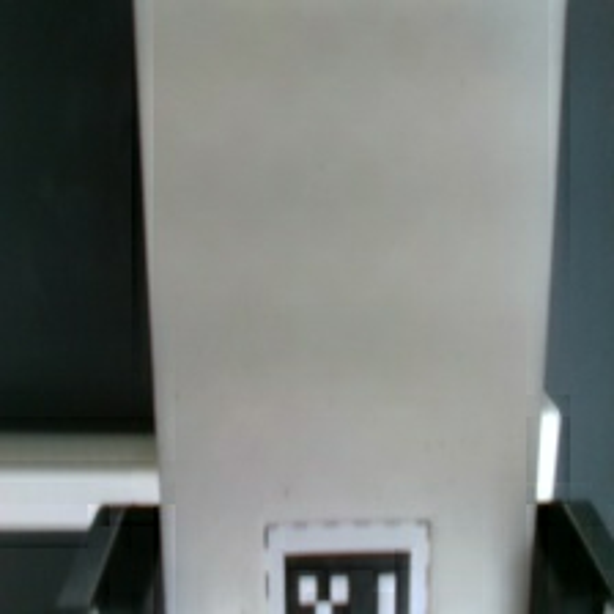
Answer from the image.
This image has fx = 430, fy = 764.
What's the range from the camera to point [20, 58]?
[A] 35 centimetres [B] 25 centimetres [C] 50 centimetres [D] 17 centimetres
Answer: [B] 25 centimetres
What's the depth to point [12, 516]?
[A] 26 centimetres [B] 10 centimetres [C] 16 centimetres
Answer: [A] 26 centimetres
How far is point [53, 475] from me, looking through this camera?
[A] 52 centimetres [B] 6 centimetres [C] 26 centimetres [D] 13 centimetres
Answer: [C] 26 centimetres
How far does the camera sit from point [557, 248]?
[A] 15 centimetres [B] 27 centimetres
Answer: [B] 27 centimetres
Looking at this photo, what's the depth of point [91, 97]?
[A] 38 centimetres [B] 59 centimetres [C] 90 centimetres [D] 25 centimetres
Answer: [D] 25 centimetres
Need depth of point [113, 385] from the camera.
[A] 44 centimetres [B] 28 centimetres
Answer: [B] 28 centimetres
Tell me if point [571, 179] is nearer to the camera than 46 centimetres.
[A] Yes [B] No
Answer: [A] Yes
